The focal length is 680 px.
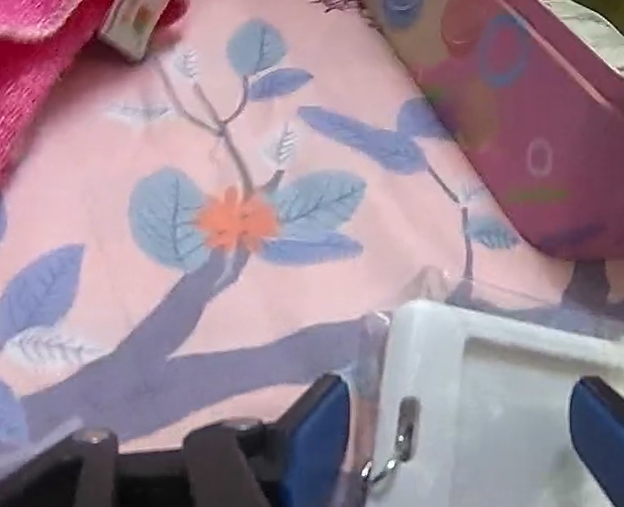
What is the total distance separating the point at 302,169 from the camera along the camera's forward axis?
228 mm

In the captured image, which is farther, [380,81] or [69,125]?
[380,81]

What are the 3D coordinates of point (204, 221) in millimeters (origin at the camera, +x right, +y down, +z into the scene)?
(-33, -9, 203)

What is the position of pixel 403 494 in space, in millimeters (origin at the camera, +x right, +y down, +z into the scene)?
(17, 49, 131)

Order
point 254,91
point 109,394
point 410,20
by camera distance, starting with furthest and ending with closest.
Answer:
point 410,20 → point 254,91 → point 109,394

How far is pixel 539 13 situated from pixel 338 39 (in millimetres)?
114

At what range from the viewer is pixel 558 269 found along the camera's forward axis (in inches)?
8.77

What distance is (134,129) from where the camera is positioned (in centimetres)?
22.6

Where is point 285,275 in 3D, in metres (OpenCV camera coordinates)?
(-0.008, 0.006, 0.195)

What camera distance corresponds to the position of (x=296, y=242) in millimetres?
204

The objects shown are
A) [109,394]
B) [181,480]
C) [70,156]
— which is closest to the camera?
[181,480]

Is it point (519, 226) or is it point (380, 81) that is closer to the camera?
point (519, 226)

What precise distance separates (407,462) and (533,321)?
0.09 metres

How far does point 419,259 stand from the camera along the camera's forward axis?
210mm

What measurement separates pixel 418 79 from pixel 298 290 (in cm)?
13.5

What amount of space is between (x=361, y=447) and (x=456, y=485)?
0.086 feet

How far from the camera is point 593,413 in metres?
0.12

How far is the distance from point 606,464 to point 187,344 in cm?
10.6

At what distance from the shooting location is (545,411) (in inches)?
5.81

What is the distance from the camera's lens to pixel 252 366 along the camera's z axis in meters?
0.17

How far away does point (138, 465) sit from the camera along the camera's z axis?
9.6 centimetres

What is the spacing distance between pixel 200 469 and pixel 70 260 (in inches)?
4.29

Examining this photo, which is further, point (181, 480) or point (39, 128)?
point (39, 128)
